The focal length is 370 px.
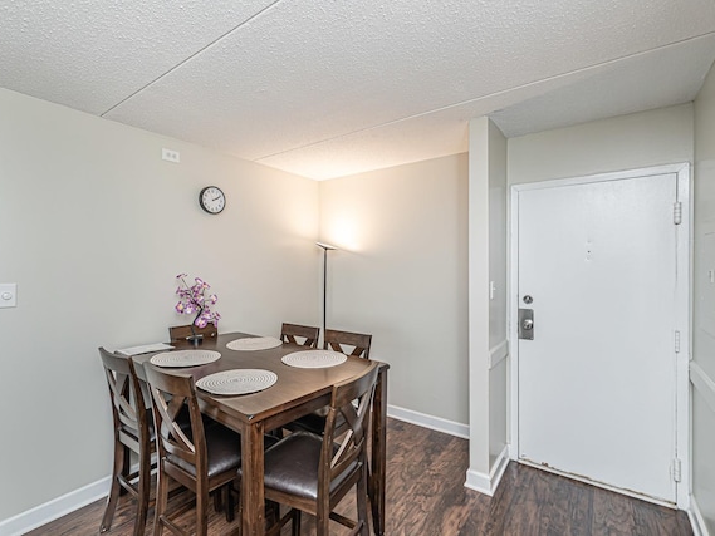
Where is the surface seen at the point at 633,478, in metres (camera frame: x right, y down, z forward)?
(1.68, 1.29, 2.30)

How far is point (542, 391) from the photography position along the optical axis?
8.48ft

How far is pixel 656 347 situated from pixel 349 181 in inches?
105

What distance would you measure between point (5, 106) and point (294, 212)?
2.15m

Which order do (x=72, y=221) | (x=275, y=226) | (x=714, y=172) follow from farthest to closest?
(x=275, y=226)
(x=72, y=221)
(x=714, y=172)

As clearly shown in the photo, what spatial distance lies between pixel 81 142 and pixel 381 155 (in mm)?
2081

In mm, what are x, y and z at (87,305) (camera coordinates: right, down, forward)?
(-1628, 227, 2132)

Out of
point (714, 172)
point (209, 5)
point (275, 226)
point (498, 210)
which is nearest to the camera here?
point (209, 5)

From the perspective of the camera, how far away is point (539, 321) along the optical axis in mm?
2593

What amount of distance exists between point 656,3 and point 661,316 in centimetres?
168

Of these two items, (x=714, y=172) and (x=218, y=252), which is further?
(x=218, y=252)

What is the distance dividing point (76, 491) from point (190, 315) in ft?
3.91

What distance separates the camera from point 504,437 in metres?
2.66

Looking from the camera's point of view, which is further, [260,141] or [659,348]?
[260,141]

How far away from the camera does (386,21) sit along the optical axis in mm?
1378

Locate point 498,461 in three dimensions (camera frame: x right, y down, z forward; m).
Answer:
(0.94, 1.30, 2.49)

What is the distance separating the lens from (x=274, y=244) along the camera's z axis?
3.35 metres

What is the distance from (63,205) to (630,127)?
11.2 ft

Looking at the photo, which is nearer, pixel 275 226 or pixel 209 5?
pixel 209 5

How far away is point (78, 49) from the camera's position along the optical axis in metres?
1.51

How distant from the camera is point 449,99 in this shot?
2.06m

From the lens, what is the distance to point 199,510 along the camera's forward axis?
1427mm

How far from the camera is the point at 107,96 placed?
6.31ft
